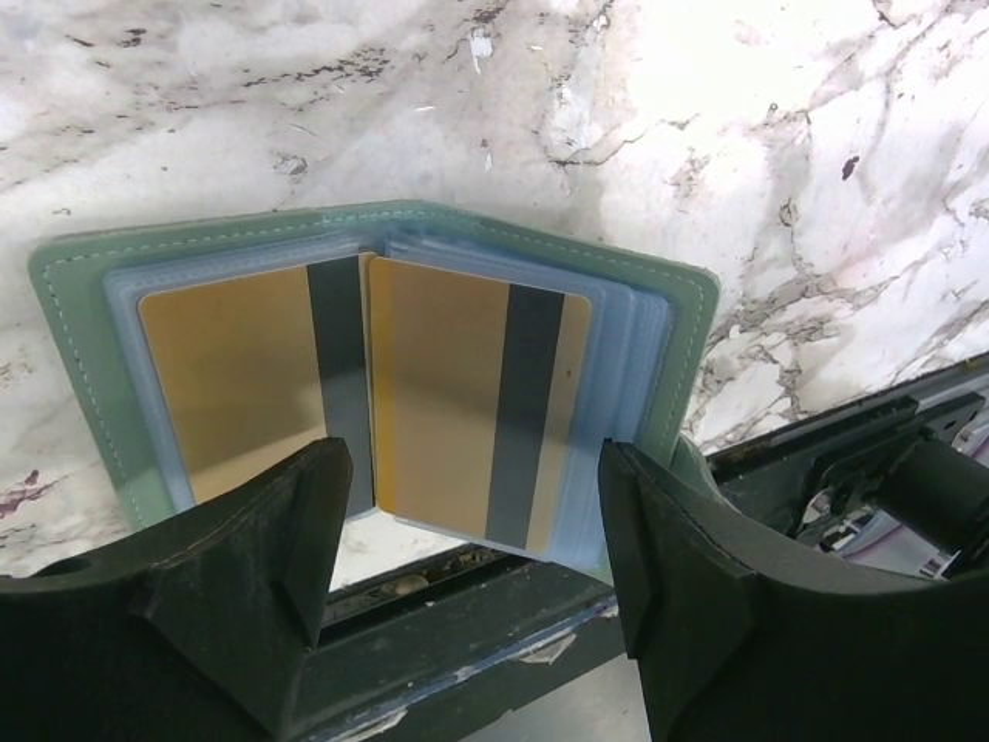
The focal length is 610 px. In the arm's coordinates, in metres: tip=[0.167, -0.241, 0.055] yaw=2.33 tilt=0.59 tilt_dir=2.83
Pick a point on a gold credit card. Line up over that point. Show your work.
Gold credit card: pixel (475, 356)
Where the gripper would land: (440, 416)
Offset right in the image ≈ 0.008 m
Offset up in the image ≈ 0.019 m
Image right, in the arm's axes = (cos(yaw), sin(yaw)) = (cos(2.33), sin(2.33)) = (-0.688, 0.725)
Image up, in the arm's axes = (-sin(yaw), cos(yaw)) = (-0.725, -0.688)
Move = offset right × image right + offset up × image up = 0.008 × (-0.688, 0.725) + 0.019 × (-0.725, -0.688) = (-0.019, -0.007) m
New position = tip + move = (0.167, -0.241) + (-0.019, -0.007) = (0.148, -0.248) m
Length of the move = √((-0.019)² + (-0.007)²) = 0.02025 m
Lined up before moving (within 0.02 m)? 0.02025 ≥ 0.02, so no
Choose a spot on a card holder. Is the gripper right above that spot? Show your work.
Card holder: pixel (214, 340)
Where the gripper would land: (440, 416)
Offset right in the image ≈ -0.048 m
Offset up in the image ≈ 0.031 m
Image right, in the arm's axes = (cos(yaw), sin(yaw)) = (cos(2.33), sin(2.33)) = (-0.688, 0.725)
Image up, in the arm's axes = (-sin(yaw), cos(yaw)) = (-0.725, -0.688)
Move = offset right × image right + offset up × image up = -0.048 × (-0.688, 0.725) + 0.031 × (-0.725, -0.688) = (0.011, -0.056) m
New position = tip + move = (0.167, -0.241) + (0.011, -0.056) = (0.178, -0.297) m
Length of the move = √(0.011² + (-0.056)²) = 0.057 m
Lined up (within 0.02 m)? 0.057 ≥ 0.02, so no
